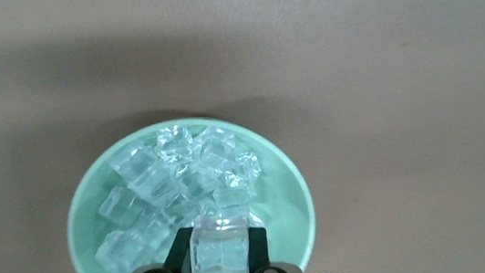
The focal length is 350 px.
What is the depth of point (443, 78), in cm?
23.7
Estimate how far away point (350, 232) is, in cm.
26.0
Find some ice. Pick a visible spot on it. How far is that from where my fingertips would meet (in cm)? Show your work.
Where the fingertips would meet: at (221, 247), depth ≈ 16.4 cm
Ice: at (121, 207), depth ≈ 20.0 cm
Ahead = object depth − fingertip depth = 20.0 − 16.4 = 3.6 cm
Right of the fingertips ≈ -5.9 cm
Down from the fingertips ≈ -0.9 cm
Total distance = √(ahead² + right² + down²) = √(3.6² + (-5.9)² + (-0.9)²) = 7.0 cm
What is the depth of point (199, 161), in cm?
20.0
